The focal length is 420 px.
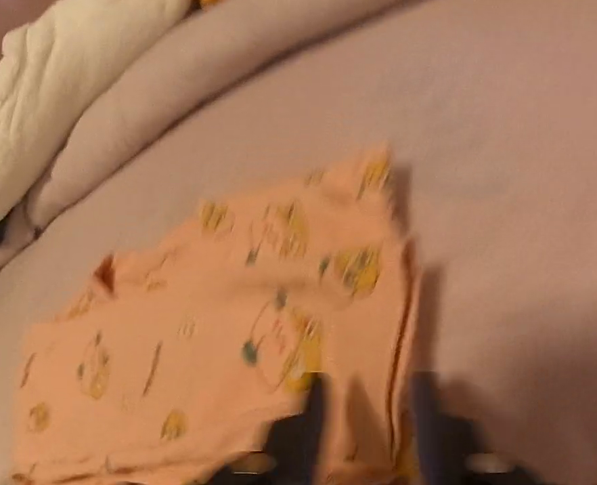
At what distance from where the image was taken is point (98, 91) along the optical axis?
0.474 metres

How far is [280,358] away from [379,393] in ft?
0.152

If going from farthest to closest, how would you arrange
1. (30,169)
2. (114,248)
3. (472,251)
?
(30,169) > (114,248) > (472,251)

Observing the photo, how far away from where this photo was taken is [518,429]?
0.107 m

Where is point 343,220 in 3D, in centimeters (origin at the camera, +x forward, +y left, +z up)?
(18.7, -2.0, 1.0)

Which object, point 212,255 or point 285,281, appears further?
point 212,255

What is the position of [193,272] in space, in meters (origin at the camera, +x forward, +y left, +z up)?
(0.235, 0.060, -0.016)

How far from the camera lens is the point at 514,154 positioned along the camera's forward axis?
0.165 metres

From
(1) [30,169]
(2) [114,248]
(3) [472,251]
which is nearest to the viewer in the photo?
(3) [472,251]

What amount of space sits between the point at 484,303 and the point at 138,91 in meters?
0.403

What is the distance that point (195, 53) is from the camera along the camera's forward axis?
14.40 inches

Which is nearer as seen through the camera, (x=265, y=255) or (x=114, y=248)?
(x=265, y=255)

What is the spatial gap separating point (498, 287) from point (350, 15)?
11.25 inches

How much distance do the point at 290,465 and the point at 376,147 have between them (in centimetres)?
17.9

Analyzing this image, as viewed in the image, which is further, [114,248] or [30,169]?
[30,169]

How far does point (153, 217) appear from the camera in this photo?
13.08 inches

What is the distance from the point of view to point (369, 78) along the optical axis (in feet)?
0.882

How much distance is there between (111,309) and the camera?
271 millimetres

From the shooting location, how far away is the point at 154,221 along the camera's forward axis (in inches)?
12.90

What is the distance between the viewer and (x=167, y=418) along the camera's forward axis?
0.183 meters

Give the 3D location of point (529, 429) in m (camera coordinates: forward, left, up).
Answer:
(0.105, -0.069, -0.057)

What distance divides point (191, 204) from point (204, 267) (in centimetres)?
8.8

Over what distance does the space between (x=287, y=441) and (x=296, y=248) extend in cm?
11.4
